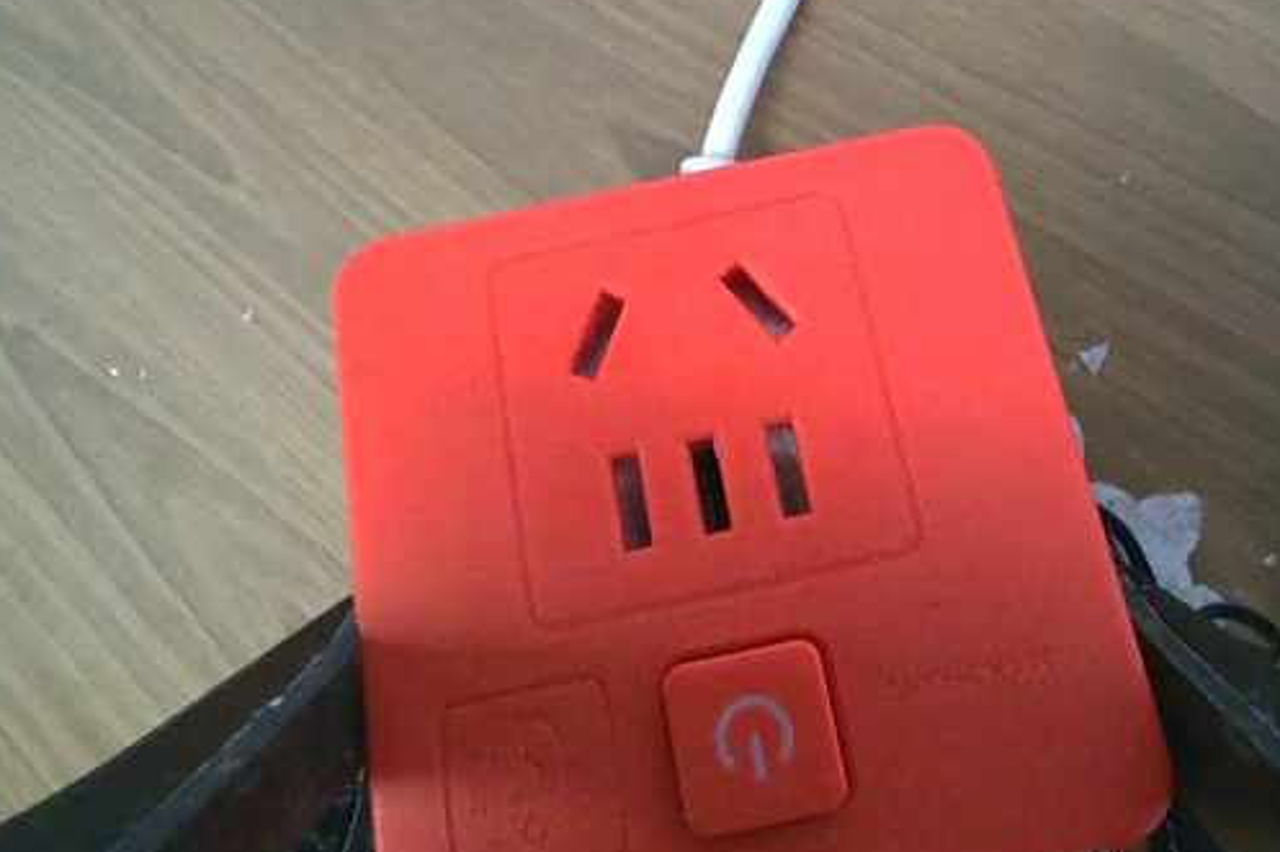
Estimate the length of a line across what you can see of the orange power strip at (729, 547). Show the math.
Physical size ≈ 5.9 cm
Edge pixels: (360, 623), (1082, 476)
Apparent size = √((1082 − 360)² + (623 − 476)²) = 737 px
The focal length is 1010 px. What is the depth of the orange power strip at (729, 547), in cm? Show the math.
Depth = focal length × physical size / apparent size = 1010 × 5.9 / 737 = 8.1 cm
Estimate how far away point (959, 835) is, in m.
0.07
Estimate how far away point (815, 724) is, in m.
0.07
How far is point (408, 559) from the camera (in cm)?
8.0
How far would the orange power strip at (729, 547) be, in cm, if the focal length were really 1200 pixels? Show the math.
Depth = focal length × physical size / apparent size = 1200 × 5.9 / 737 = 9.6 cm
